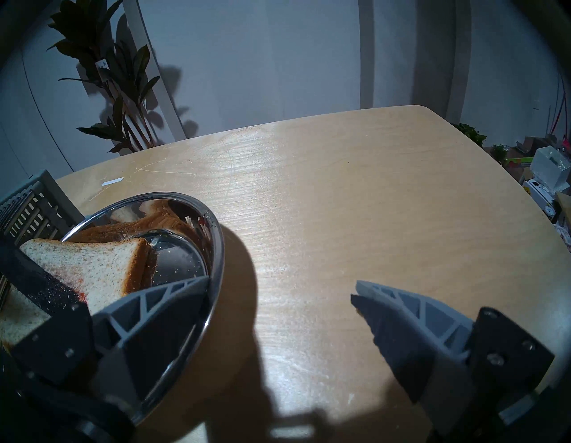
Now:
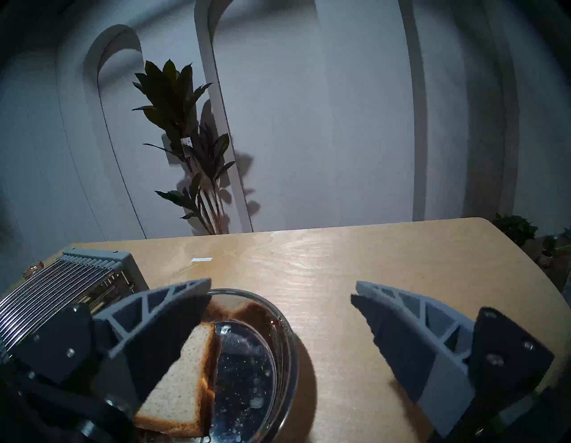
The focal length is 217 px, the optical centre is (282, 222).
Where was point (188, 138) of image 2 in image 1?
[103, 61]
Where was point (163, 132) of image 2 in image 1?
[77, 62]
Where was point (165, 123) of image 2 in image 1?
[77, 50]
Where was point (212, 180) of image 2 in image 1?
[137, 102]
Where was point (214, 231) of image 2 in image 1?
hidden
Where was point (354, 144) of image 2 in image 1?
[294, 45]
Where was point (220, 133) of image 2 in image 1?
[138, 47]
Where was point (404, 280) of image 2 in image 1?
[327, 167]
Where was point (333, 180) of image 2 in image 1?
[275, 88]
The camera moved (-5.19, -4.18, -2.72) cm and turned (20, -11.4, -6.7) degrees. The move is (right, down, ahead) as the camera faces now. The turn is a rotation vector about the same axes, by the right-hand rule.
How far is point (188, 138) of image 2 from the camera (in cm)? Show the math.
Same point in image 1: (103, 61)
Lens distortion: too large to triangulate
Depth by eye ≈ 141.6 cm
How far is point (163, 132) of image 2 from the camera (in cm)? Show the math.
Same point in image 1: (77, 62)
Lens distortion: too large to triangulate
Depth by eye ≈ 159.1 cm
